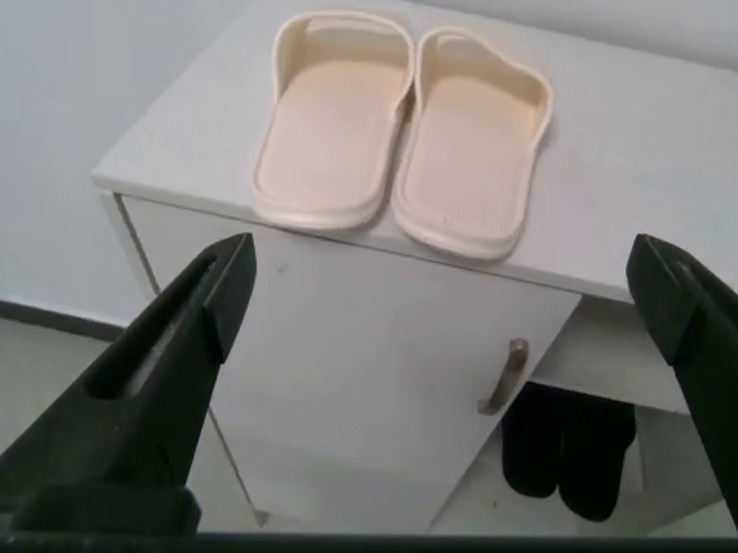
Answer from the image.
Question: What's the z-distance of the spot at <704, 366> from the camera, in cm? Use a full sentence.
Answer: In this image, the depth of the spot at <704, 366> is roughly 9.1 centimeters.

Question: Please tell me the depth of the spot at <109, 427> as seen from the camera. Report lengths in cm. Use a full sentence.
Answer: In this image, the depth of the spot at <109, 427> is roughly 7.1 centimeters.

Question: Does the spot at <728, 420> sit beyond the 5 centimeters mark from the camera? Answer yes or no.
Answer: yes

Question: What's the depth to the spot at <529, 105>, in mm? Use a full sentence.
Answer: Looking through the camera, the spot at <529, 105> is about 354 millimeters away.

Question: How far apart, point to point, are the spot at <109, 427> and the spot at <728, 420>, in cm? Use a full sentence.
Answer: A straight line from the spot at <109, 427> to the spot at <728, 420> would be 9.9 centimeters long.

